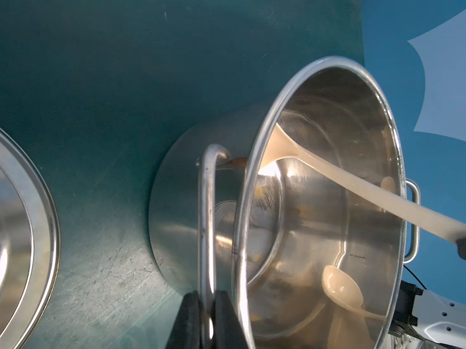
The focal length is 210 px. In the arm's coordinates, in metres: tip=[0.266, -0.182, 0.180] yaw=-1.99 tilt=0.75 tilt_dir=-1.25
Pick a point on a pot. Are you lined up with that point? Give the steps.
Pot: at (292, 225)
Going straight down, the gripper lands at: (124, 217)
Error right in the image: about 0.258 m
Error up in the image: about -0.041 m
Image right, in the arm's axes = (cos(yaw), sin(yaw)) = (cos(-1.99), sin(-1.99)) = (-0.407, -0.913)
Image up, in the arm's axes = (-sin(yaw), cos(yaw)) = (0.913, -0.407)
Move = error right * image right + error up * image up = 0.258 * (-0.407, -0.913) + (-0.041) * (0.913, -0.407) = (-0.142, -0.219) m
Target = tip + move = (0.266, -0.182) + (-0.142, -0.219) = (0.124, -0.401) m
Distance to move = sqrt((-0.142)^2 + (-0.219)^2) = 0.261 m
Lined up (within 0.02 m)? 0.261 >= 0.02, so no
